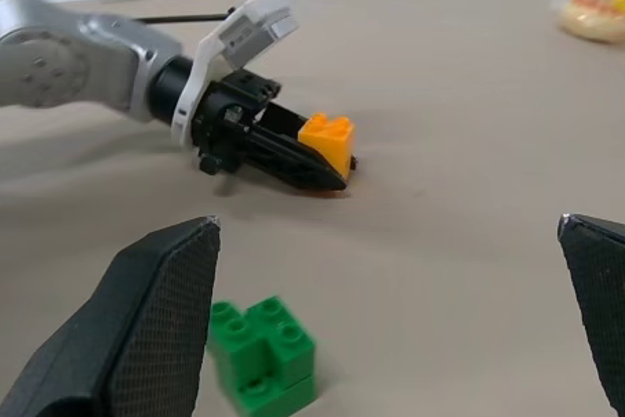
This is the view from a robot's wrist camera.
The held yellow-orange cube @ column 324, row 138 or the green cube @ column 265, row 361: which one is farther away from the camera? Reply in plain English.
The held yellow-orange cube is the more distant one.
Could a parallel gripper set to 16 mm close around the held yellow-orange cube @ column 324, row 138?
No
